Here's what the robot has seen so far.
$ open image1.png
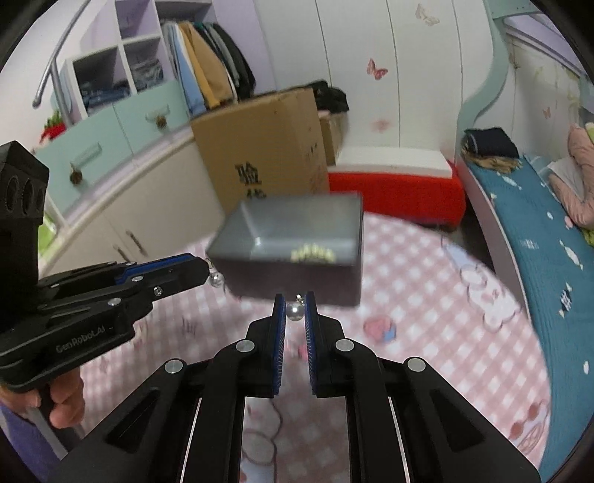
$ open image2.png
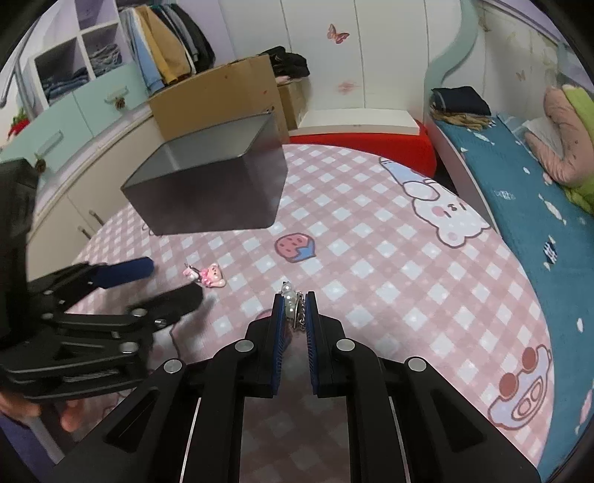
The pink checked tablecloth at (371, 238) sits 16 cm from the camera.
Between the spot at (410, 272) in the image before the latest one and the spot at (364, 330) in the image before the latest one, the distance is 8 cm.
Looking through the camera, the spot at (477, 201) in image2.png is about 60 cm away.
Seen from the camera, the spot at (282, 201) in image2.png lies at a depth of 21 cm.
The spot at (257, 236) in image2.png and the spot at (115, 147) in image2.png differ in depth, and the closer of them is the spot at (257, 236) in image2.png.
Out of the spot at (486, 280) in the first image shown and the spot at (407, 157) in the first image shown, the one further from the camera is the spot at (407, 157) in the first image shown.
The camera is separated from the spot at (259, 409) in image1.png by 16 cm.
